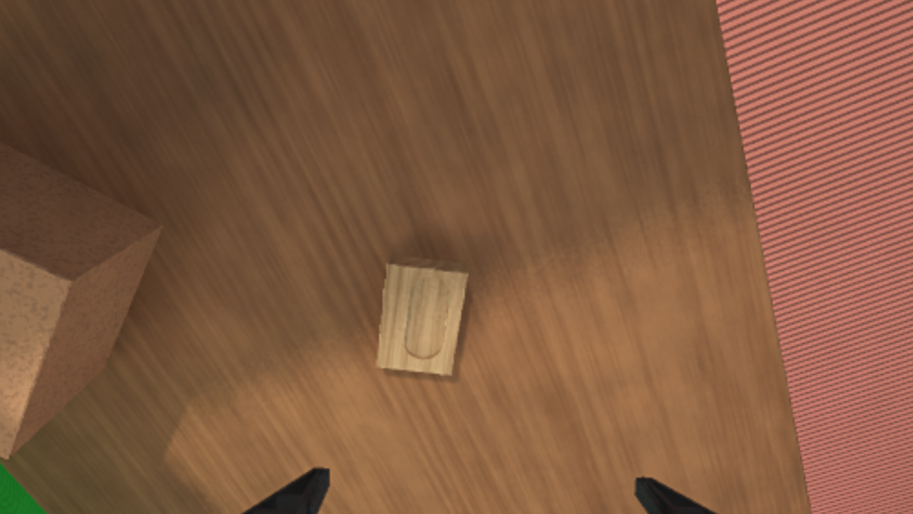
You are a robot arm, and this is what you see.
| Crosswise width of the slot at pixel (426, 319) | 1 inch |
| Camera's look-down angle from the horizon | 70 degrees |
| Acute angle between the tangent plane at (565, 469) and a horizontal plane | 0 degrees |
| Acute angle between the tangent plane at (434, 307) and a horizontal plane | 0 degrees |
